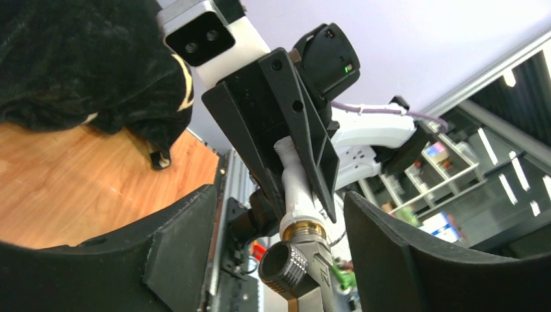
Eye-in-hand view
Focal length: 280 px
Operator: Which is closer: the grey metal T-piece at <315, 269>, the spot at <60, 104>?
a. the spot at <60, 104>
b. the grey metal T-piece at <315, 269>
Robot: b.
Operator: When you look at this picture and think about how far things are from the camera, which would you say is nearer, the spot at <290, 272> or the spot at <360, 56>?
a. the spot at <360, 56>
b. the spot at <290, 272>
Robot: b.
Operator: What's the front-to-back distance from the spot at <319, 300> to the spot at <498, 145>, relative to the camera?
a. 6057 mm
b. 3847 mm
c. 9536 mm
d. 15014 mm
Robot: b.
